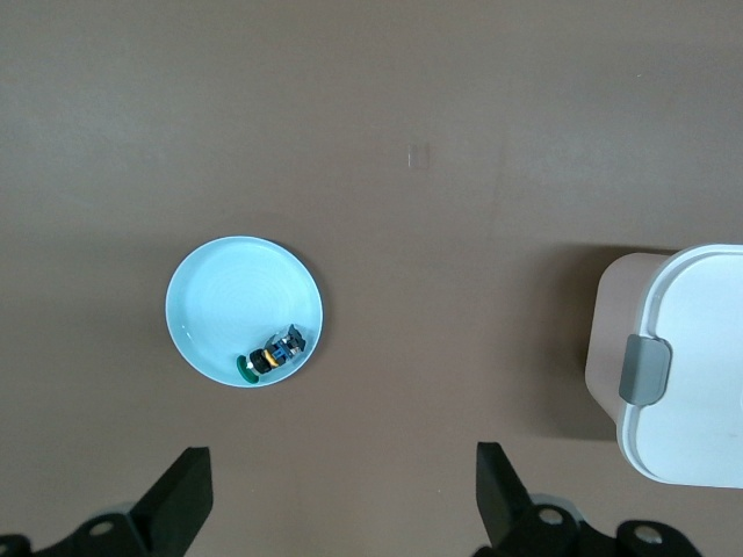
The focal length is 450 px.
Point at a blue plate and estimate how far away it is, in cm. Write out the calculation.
Position in the image: (240, 287)
Edge pixels: (166, 312), (322, 312)
Size in the image = 322 - 166 = 156 px
Real size ≈ 18.6 cm
Distance = focal length * real size / size in the image = 450 * 18.6 / 156 = 53.7 cm
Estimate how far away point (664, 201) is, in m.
0.525
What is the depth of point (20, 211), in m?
0.524
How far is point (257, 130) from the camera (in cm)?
50.8
